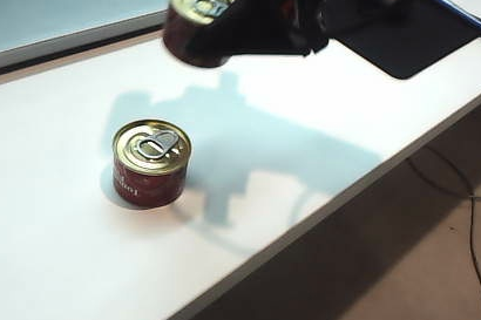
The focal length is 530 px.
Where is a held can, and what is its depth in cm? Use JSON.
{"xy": [192, 14], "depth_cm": 34.9}
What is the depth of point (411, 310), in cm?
133.6
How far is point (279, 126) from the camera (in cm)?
47.2
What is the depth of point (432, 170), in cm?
174.2
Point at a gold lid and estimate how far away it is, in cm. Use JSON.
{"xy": [151, 162], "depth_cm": 36.1}
